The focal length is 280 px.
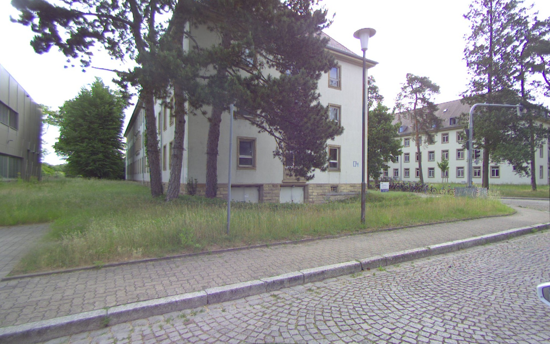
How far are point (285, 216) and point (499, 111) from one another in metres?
30.9

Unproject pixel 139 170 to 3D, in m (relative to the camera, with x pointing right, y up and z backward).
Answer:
(-20.92, 0.50, -42.86)

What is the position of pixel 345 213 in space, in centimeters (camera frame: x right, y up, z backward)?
(202, -114, -834)

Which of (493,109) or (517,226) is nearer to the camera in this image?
(517,226)

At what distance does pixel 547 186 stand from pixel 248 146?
35350mm

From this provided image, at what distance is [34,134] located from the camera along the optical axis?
1338 inches

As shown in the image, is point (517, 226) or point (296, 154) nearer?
point (517, 226)

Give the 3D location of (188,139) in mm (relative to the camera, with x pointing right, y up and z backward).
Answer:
(-5727, 2134, -18161)

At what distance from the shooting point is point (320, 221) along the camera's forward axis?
7994 millimetres

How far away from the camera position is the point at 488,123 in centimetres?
2899

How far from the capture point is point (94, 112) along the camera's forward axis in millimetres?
44338

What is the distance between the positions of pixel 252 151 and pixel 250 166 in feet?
3.66

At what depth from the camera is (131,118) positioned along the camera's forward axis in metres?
53.2

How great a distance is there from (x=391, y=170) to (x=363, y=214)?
67.3 m

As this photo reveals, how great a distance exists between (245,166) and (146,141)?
24.6ft

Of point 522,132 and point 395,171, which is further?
point 395,171

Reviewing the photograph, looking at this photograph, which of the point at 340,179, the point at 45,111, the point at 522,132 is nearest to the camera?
the point at 340,179

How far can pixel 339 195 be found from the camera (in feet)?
82.1

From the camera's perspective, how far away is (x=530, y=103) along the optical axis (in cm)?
2824

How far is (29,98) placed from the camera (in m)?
31.7

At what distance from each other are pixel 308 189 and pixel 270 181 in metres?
3.65

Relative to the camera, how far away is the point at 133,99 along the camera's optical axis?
10048 mm

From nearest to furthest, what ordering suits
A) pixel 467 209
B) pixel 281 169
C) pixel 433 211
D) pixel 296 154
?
pixel 433 211
pixel 467 209
pixel 296 154
pixel 281 169
